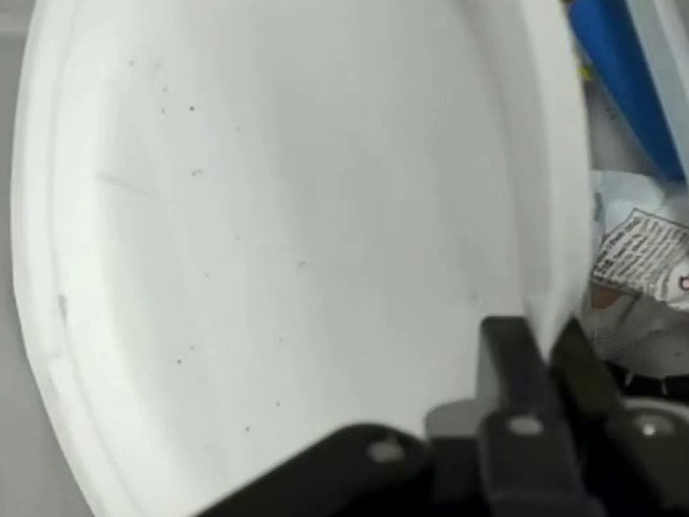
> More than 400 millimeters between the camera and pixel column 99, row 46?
no
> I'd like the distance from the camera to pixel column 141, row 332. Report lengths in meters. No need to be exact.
approximately 0.27 meters
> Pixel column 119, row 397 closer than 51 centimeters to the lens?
yes
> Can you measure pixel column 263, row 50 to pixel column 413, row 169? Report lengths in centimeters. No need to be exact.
approximately 6 centimeters
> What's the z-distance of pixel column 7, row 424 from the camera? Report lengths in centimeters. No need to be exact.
approximately 31 centimeters
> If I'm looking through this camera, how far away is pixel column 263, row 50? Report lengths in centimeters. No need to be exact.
approximately 24 centimeters
